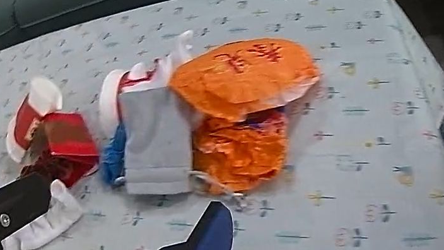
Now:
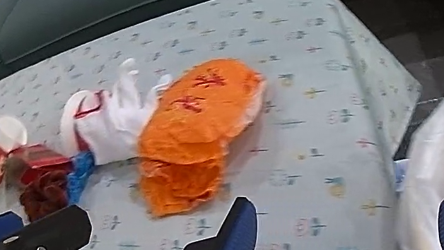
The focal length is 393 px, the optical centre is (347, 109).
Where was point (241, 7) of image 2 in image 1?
out of view
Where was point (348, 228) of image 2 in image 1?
[417, 215]
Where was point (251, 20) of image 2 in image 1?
[306, 6]
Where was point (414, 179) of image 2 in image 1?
out of view
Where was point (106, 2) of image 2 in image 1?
out of view
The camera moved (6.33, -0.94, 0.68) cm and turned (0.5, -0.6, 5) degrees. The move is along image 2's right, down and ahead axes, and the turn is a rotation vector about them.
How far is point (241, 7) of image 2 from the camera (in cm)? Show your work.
In image 1: out of view, so can't triangulate
Depth by eye ≈ 50.1 cm
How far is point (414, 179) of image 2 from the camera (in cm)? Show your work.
In image 1: out of view, so can't triangulate
Depth by eye ≈ 26.1 cm
